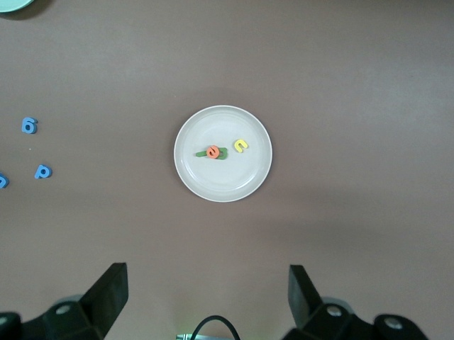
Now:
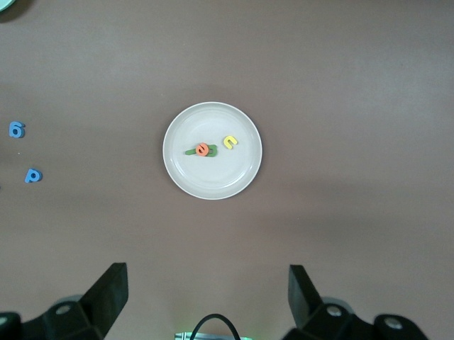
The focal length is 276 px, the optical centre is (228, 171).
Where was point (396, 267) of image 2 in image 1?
[400, 275]
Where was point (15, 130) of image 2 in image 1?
[27, 126]
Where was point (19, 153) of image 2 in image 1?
[30, 149]
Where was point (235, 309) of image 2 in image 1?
[238, 311]
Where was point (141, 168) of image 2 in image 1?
[151, 168]
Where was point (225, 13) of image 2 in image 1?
[241, 18]
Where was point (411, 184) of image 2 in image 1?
[416, 193]
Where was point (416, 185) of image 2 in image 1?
[422, 194]
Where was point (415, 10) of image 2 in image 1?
[427, 24]
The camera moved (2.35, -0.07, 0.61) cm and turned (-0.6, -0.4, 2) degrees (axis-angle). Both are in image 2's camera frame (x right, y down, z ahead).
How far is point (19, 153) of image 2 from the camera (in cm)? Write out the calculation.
Same point in image 1: (30, 149)
Lens distortion: small
Corrected for the turn = (30, 149) rotated by (0.6, 0.4, -2) degrees = (32, 153)
Shift in x = 32 − 19 = 13 px
Pixels from centre = 32 − 228 = -196 px
Depth = (focal length × move right − pixels from centre × move ahead) / shift = (276 × 2.35 − (-196) × 0.61) / 13 = (648.6 − (-119.56)) / 13 = 768.16 / 13 = 59.1 cm
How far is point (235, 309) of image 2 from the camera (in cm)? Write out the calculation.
Same point in image 1: (238, 311)
Lens distortion: small
Corrected for the turn = (238, 311) rotated by (0.6, 0.4, -2) degrees = (245, 307)
Shift in x = 245 − 235 = 10 px
Pixels from centre = 245 − 228 = 17 px
Depth = (focal length × move right − pixels from centre × move ahead) / shift = (276 × 2.35 − 17 × 0.61) / 10 = (648.6 − 10.37) / 10 = 638.23 / 10 = 63.8 cm
